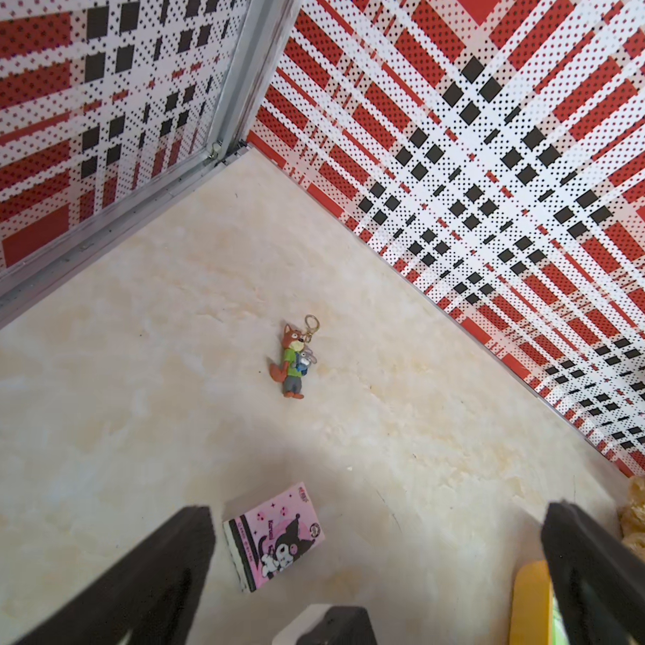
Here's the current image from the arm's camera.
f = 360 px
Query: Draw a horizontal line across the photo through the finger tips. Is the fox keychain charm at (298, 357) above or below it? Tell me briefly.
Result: In the photo, the fox keychain charm at (298, 357) is above the finger tips.
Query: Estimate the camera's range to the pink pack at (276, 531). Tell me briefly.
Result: About 311 mm from the camera.
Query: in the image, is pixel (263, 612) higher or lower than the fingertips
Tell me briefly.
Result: Pixel (263, 612) is lower in the image.
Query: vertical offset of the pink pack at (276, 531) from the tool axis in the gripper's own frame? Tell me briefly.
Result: Jog 206 mm down.
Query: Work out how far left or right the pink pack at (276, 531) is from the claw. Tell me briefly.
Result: 86 mm left or so.
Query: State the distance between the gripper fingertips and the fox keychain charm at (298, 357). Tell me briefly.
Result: I'd put it at 329 mm.
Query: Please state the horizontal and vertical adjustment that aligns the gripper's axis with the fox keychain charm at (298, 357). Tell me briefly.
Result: You'd move 89 mm left and 135 mm down.
